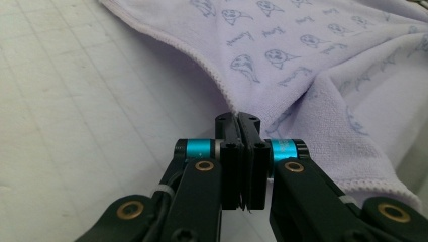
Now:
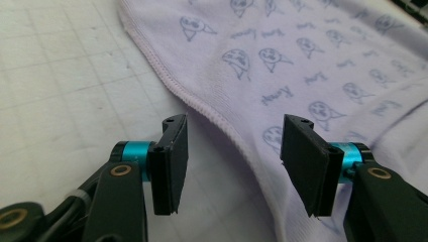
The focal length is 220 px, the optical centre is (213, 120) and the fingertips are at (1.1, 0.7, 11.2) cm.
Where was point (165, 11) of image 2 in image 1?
out of view
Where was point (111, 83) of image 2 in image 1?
[92, 47]
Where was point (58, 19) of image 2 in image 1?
[40, 0]
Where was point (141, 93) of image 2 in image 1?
[119, 54]
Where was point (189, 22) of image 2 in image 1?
out of view
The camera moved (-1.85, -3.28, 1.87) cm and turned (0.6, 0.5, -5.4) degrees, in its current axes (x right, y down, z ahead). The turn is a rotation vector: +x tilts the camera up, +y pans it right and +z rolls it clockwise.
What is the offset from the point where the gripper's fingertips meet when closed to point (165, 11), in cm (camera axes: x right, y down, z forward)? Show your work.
In image 1: out of view, so can't triangulate
Depth by eye ≈ 15.8 cm
Right of the camera = (x - centre x) * depth / focal length = (165 - 213) * 15.8 / 220 = -3.4 cm
Down from the camera = (y - centre y) * depth / focal length = (11 - 120) * 15.8 / 220 = -7.8 cm
From the fingertips = (right, down, depth) - fingertips = (-3.4, -7.8, 15.8) - (1.1, 0.7, 11.2) = (-4.5, -8.5, 4.6) cm
If I closed now, would that point be between the fingertips? no
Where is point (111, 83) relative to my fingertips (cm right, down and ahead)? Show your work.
In image 1: (92, 47)
Lens distortion: small
Corrected for the turn = (92, 47) rotated by (-0.6, -0.5, 5.4) degrees = (97, 38)
Shift in y = 38 - 83 = -45 px
Pixels from centre = 38 - 120 = -82 px
Depth = (focal length * move down - pixels from centre * move ahead) / shift = (220 * (-3.28) - (-82) * 1.87) / (-45) = (-721.6 - (-153.34)) / (-45) = -568.26 / (-45) = 12.6 cm
Right of the camera = (x - centre x) * depth / focal length = (111 - 213) * 12.6 / 220 = -5.8 cm
Down from the camera = (y - centre y) * depth / focal length = (83 - 120) * 12.6 / 220 = -2.1 cm
From the fingertips = (right, down, depth) - fingertips = (-5.8, -2.1, 12.6) - (1.1, 0.7, 11.2) = (-6.9, -2.8, 1.4) cm
If I closed now, would that point be between the fingertips? no
